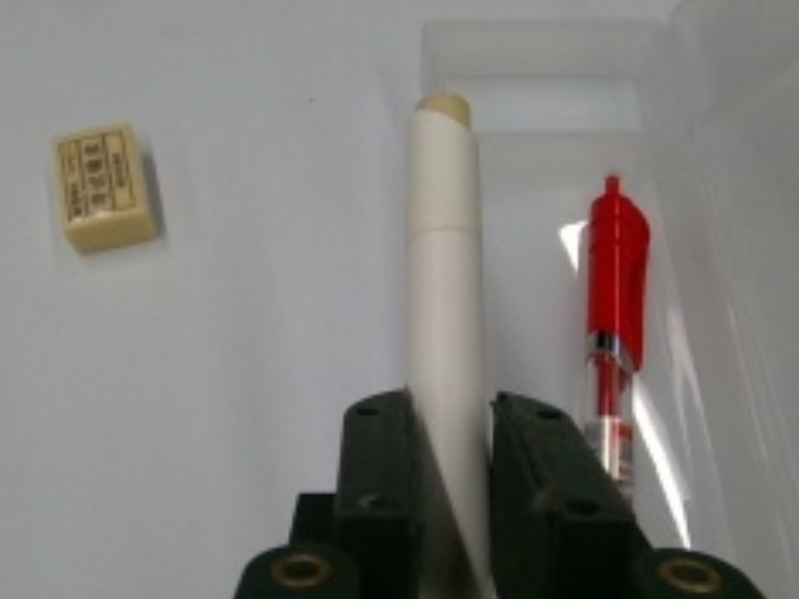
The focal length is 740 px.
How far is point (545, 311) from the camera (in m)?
0.201
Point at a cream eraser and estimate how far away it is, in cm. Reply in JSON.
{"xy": [110, 219], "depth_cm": 19.9}
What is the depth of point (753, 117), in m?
0.205
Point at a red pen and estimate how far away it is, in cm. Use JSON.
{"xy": [613, 219], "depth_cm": 19.9}
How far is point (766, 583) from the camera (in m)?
0.173
